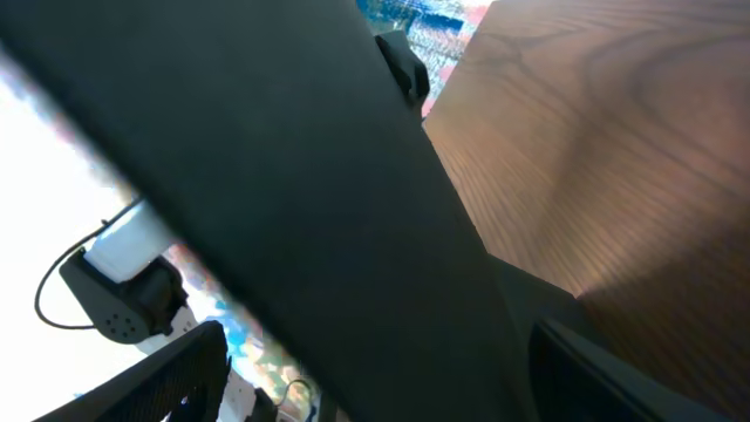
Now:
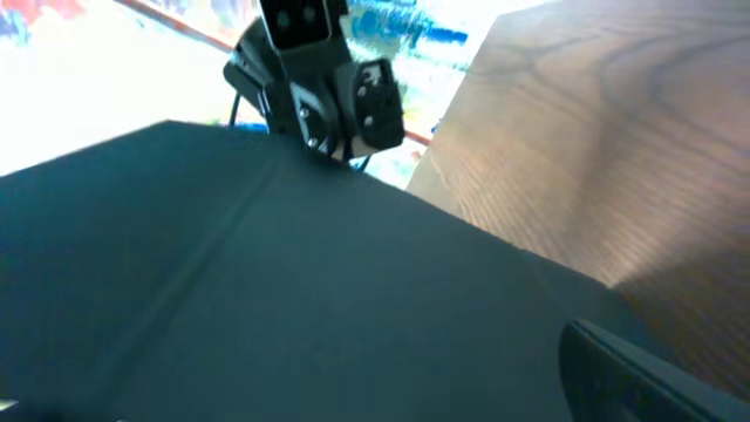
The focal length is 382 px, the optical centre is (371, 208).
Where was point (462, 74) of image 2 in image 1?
[453, 63]
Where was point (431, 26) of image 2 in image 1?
[426, 12]
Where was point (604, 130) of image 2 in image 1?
[583, 130]
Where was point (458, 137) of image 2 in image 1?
[445, 128]
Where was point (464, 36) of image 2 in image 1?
[459, 24]
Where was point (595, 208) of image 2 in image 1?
[568, 211]
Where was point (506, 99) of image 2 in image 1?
[493, 91]
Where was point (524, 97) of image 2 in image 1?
[510, 90]
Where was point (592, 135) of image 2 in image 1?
[571, 134]
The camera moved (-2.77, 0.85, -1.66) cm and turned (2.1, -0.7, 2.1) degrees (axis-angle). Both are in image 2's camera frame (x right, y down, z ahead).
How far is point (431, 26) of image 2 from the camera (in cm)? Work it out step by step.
Match in image 1: (426, 12)
Lens distortion: small
Corrected for the turn = (426, 12) rotated by (-2.1, 0.7, -2.1) degrees = (423, 27)
Parallax in x = 423 − 431 = -8 px, too small to triangulate
Depth ≈ 109.3 cm
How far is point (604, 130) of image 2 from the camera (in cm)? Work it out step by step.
Match in image 1: (583, 130)
Lens distortion: small
Corrected for the turn = (583, 130) rotated by (-2.1, 0.7, -2.1) degrees = (585, 136)
Parallax in x = 585 − 604 = -19 px
Pixels from centre = 585 − 371 = 214 px
Depth = (focal length × move right − pixels from centre × move ahead) ÷ parallax = (382 × (-2.77) − 214 × (-1.66)) ÷ (-19) = (-1058.14 − (-355.24)) ÷ (-19) = -702.9 ÷ (-19) = 37.0 cm
